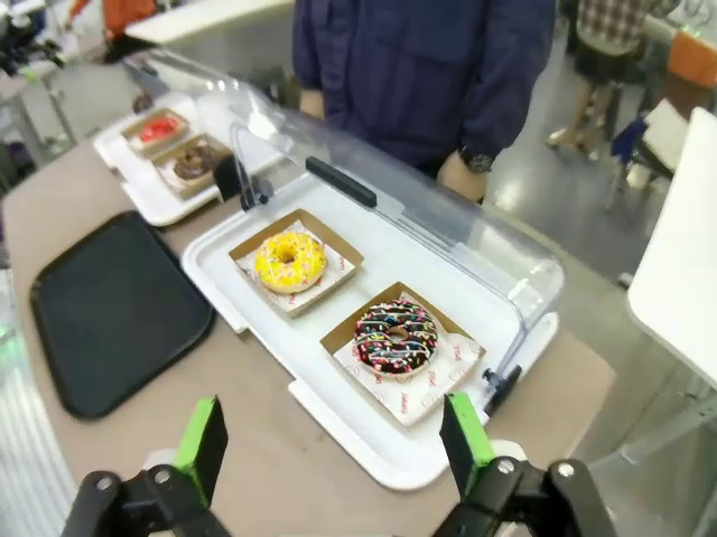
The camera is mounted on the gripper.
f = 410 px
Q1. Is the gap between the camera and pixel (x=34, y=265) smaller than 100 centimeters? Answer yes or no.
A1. yes

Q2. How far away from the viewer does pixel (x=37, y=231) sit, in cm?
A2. 64.6 centimeters

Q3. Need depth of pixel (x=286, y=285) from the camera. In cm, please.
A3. 50.3 centimeters

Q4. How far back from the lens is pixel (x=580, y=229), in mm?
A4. 1850 millimeters

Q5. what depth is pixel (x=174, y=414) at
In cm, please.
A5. 42.8 centimeters

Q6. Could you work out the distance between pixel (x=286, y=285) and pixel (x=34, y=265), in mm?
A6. 526 millimeters

